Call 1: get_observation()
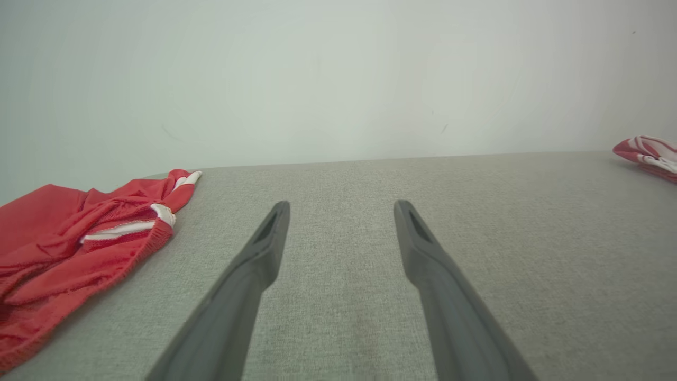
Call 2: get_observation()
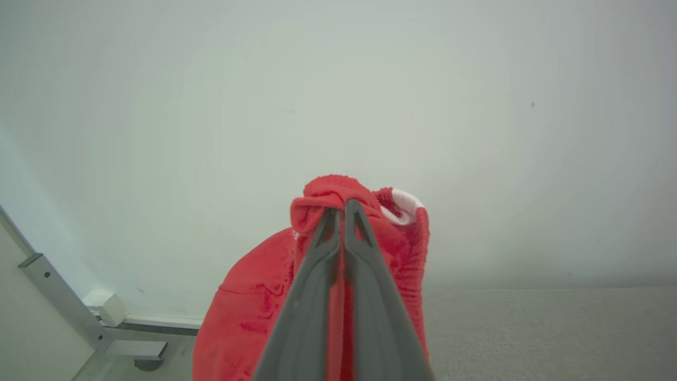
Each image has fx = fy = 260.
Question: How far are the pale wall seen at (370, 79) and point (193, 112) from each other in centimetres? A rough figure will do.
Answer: about 30 centimeters

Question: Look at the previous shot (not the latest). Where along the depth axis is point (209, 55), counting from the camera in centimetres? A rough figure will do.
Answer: about 46 centimeters

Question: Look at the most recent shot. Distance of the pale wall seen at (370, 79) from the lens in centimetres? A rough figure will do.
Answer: about 37 centimeters

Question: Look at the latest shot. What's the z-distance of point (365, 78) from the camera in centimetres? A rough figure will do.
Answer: about 37 centimeters

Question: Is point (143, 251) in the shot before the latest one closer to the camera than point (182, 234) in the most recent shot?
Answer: yes

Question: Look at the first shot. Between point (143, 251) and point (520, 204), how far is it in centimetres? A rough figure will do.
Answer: about 38 centimeters

